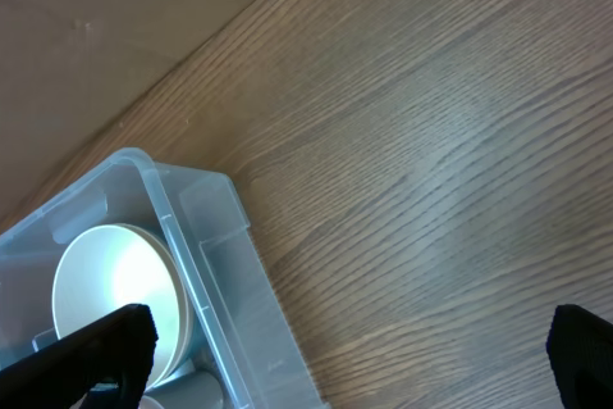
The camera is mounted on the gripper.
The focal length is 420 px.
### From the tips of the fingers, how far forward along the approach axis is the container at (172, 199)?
Close to 23.5 cm.

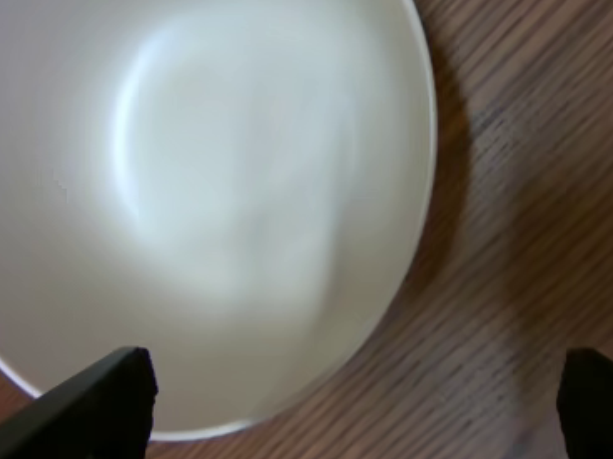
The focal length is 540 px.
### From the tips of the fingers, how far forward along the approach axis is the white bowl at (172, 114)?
Close to 13.8 cm.

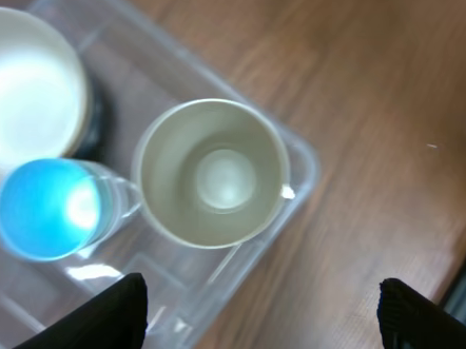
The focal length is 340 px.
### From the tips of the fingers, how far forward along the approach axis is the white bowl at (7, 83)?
Close to 27.7 cm.

